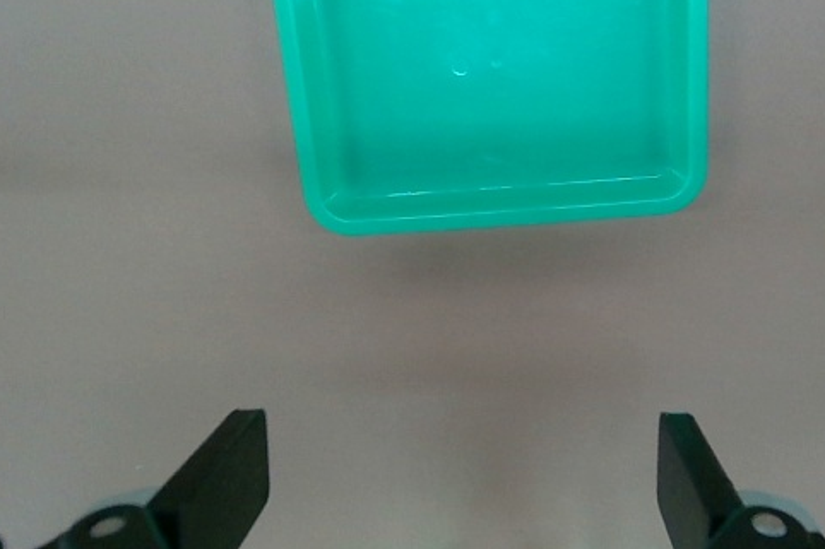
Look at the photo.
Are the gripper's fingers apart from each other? Yes, there is a wide gap between them.
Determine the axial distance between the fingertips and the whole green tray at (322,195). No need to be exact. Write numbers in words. fifteen inches
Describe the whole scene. A shiny green tray with rounded corners sits on a plain greyish surface, partly cut off by the top edge of the photo. Two black gripper fingers reach in from the bottom left and bottom right, with nothing held between them.
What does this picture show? It shows an open black gripper over a plain greyish surface, with an empty-looking green tray partly in view at the top.
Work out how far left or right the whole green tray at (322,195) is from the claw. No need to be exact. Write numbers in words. six inches left
